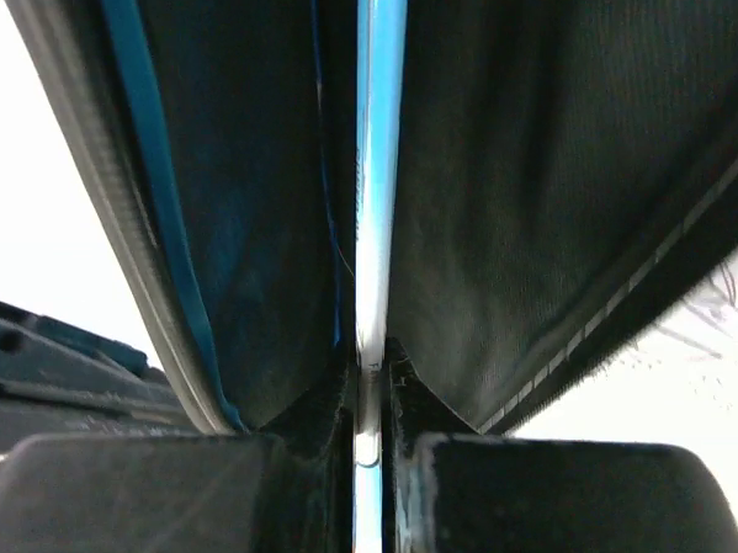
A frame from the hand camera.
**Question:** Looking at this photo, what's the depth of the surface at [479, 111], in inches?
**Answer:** 5.3 in.

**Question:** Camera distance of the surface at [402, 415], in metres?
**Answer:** 0.085 m.

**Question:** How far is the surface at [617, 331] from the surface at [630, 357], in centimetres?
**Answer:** 0.8 cm.

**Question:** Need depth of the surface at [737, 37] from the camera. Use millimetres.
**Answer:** 80 mm.

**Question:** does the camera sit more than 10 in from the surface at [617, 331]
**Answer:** No.

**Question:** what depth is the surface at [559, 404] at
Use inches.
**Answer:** 6.5 in.

